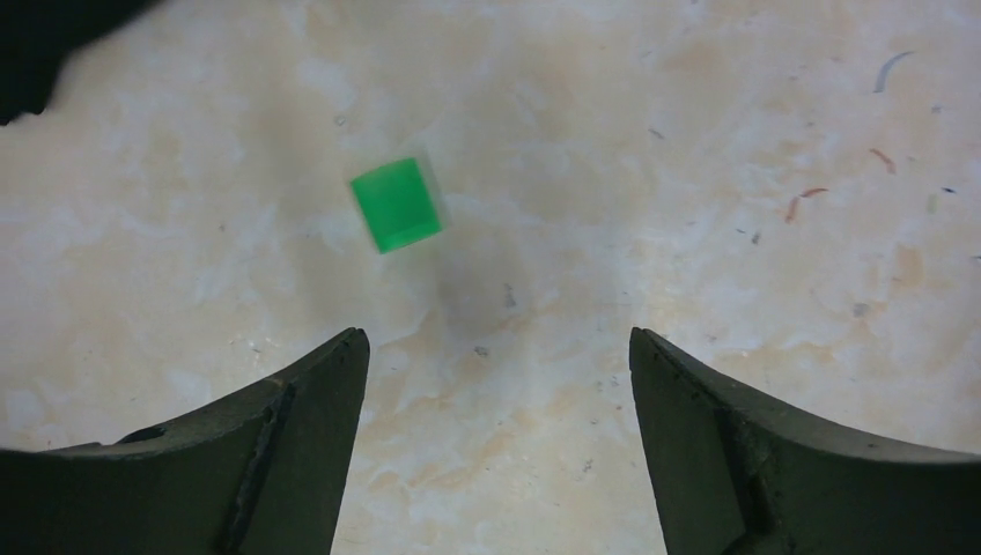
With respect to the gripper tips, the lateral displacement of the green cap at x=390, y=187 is 4.1cm to the left.
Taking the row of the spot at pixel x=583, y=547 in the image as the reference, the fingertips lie above it.
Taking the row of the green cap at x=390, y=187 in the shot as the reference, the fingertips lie below it.
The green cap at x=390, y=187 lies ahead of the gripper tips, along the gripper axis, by 6.7cm.
